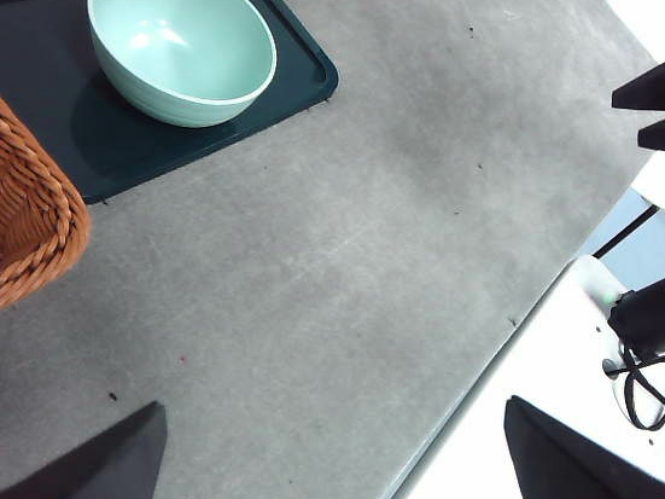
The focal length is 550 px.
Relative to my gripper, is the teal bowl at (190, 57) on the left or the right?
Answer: left
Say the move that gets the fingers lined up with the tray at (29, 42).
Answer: left: 20.5 centimeters / up: 9.2 centimeters
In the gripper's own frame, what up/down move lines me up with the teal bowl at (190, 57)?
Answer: up: 8.5 centimeters
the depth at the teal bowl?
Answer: 41.4 centimeters
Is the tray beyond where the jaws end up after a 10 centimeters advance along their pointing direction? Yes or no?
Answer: yes
